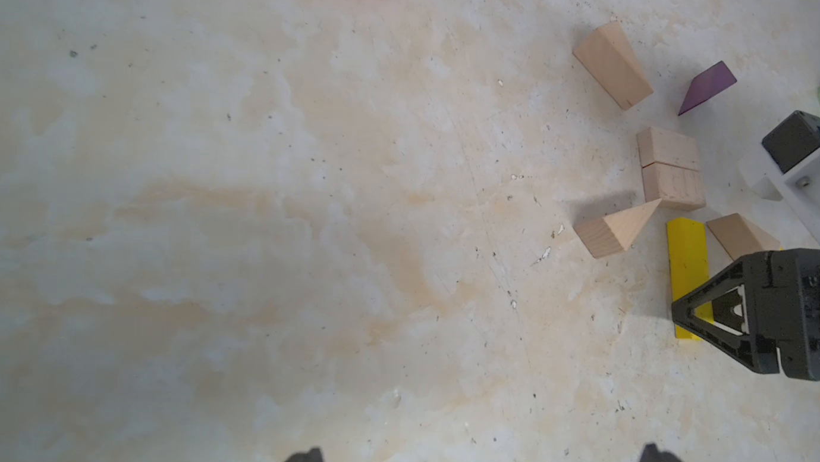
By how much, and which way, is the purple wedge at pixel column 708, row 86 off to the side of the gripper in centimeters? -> 21.9 centimeters to the right.
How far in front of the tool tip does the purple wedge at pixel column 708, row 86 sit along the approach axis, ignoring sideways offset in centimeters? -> 30.9 centimeters.
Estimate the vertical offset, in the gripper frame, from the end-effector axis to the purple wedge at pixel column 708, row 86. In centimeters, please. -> 3.2 centimeters up.
